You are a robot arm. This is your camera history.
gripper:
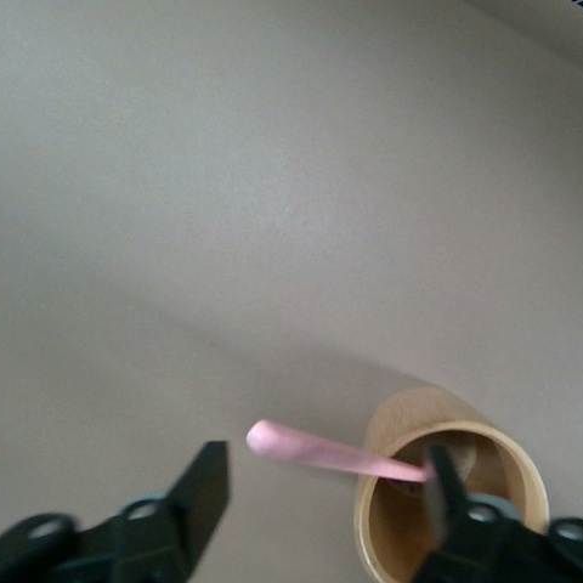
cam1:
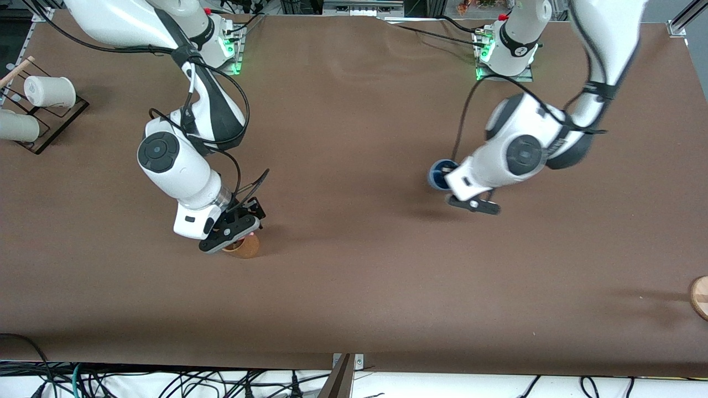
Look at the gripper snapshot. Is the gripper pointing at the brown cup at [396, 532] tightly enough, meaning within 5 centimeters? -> no
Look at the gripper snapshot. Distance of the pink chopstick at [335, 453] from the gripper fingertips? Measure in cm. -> 1.1 centimeters
